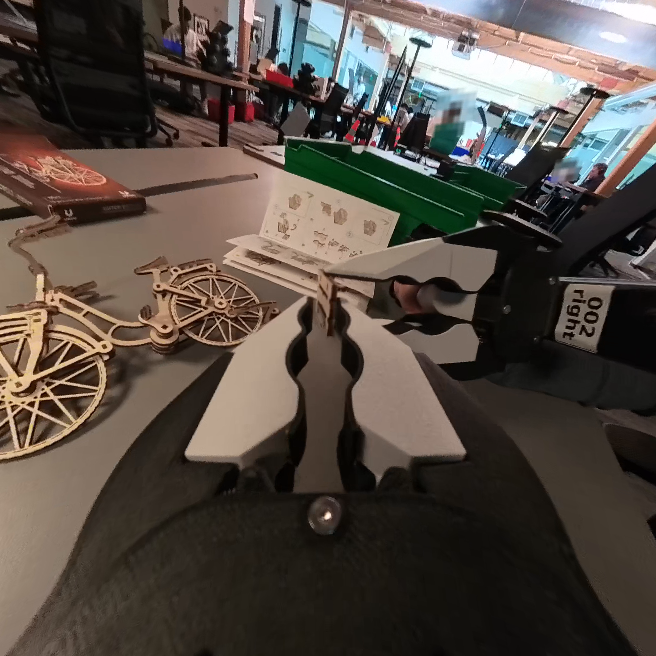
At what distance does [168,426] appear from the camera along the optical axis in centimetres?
7.0

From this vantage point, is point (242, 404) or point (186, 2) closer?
point (242, 404)

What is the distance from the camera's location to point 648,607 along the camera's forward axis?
0.156 meters

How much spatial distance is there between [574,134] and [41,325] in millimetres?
7481

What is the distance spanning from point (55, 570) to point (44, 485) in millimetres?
37

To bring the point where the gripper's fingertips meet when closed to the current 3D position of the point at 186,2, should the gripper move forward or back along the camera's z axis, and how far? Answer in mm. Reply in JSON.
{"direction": "forward", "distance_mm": 4461}

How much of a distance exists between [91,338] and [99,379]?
0.086 feet

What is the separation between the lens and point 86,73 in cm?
137.8

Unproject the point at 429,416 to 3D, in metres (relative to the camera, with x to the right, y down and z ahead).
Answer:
(0.027, 0.024, 0.073)

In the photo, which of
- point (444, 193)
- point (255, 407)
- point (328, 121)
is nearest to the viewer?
point (255, 407)

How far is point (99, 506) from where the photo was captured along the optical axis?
2.17 inches

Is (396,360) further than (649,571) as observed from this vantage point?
No

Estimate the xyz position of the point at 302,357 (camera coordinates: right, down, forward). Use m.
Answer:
(-0.010, 0.011, 0.103)

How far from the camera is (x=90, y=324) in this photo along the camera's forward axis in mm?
168

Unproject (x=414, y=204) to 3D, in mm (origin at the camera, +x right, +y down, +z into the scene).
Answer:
(109, -156, 347)

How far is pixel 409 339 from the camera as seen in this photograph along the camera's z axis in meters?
0.151

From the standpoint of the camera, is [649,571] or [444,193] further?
[444,193]

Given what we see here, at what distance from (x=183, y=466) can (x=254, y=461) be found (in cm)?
1.6

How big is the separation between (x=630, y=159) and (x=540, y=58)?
2.371 metres

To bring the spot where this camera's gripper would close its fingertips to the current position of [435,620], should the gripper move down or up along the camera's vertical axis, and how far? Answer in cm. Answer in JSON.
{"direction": "down", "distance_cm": 5.7}

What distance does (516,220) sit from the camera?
2.722 feet

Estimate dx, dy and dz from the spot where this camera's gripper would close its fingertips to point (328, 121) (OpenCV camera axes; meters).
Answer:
(0.007, -3.048, 3.930)

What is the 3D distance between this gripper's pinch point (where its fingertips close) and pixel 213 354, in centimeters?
10.6

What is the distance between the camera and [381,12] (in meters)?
4.999

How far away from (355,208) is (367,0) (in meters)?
7.391

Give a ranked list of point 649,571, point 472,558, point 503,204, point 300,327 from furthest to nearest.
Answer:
point 503,204
point 649,571
point 300,327
point 472,558

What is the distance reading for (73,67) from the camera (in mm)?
1330
